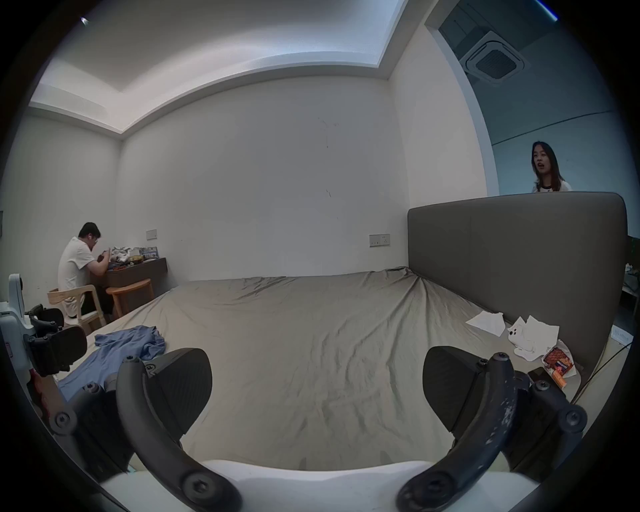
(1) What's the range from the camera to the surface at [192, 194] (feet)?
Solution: Close to 5 feet.
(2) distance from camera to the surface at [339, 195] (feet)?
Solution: Maybe 5 feet.
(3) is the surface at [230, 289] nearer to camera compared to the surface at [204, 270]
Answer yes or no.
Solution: yes
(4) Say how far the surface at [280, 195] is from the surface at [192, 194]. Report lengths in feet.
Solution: Approximately 3 feet.
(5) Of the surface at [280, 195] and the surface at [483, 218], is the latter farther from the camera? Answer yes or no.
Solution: no
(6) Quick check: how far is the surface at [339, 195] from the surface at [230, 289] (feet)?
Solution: approx 4 feet
